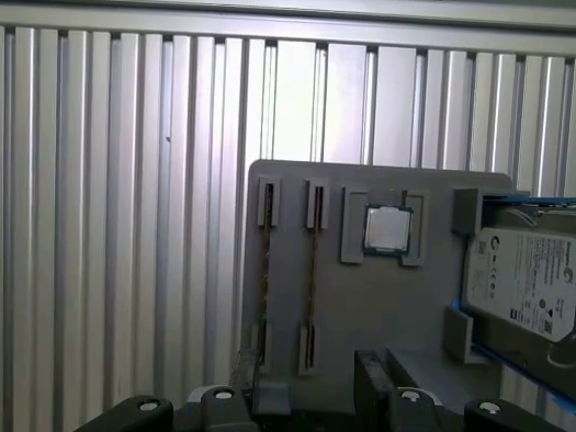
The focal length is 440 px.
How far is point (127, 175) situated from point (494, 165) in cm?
28.8

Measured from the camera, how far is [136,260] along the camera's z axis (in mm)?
335

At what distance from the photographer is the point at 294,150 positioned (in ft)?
1.110

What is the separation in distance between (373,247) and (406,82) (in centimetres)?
13.1

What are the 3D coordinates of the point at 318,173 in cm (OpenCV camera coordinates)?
(2.3, -3.2, 33.2)

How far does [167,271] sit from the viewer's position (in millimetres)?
336

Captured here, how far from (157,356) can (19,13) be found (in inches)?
11.17

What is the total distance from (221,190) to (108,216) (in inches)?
3.56

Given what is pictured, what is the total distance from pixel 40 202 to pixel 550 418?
450 millimetres

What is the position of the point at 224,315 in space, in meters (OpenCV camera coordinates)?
(-0.050, 0.079, 0.340)

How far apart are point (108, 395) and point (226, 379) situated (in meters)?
0.096

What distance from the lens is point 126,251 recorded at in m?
0.334

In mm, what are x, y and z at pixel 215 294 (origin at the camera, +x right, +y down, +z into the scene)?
(-57, 62, 339)

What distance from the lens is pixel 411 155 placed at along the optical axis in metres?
0.344

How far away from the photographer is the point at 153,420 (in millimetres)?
95

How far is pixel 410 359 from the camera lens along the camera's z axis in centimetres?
32.5

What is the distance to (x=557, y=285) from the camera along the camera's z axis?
0.237 m

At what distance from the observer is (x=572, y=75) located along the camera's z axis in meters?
0.352
